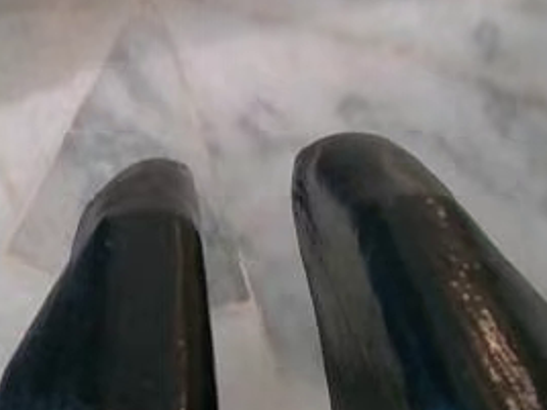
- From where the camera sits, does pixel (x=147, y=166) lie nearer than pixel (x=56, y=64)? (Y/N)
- Y
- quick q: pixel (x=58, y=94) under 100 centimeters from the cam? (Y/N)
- Y
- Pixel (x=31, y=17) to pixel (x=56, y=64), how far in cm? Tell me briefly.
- 4.2 centimeters
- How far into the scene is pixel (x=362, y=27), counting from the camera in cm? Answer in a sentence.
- I'd say 66.2 centimeters.
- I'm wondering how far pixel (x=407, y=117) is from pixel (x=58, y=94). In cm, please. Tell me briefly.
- 27.3 centimeters or so.
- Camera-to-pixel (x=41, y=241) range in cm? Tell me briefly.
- Estimated at 62.9 centimeters.
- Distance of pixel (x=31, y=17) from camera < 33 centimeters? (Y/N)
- N
